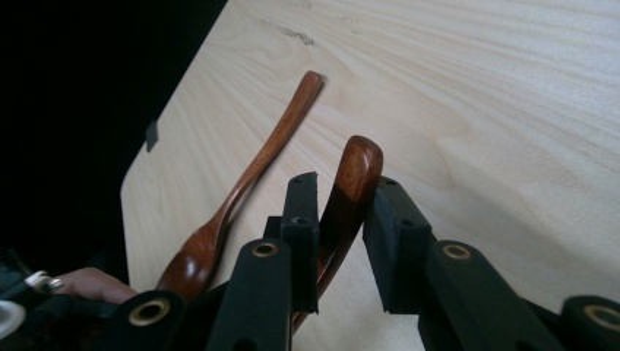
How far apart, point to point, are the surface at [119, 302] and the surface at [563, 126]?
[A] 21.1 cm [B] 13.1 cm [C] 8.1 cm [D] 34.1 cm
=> A
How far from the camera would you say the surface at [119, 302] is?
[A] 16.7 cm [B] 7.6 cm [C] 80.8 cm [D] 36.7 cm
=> A
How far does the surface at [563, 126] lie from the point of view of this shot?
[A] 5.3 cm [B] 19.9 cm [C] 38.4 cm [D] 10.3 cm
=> D
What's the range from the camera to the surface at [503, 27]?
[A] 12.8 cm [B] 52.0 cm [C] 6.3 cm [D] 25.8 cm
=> A
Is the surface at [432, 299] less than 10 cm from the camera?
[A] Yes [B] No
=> A
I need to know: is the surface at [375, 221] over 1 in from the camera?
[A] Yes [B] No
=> A
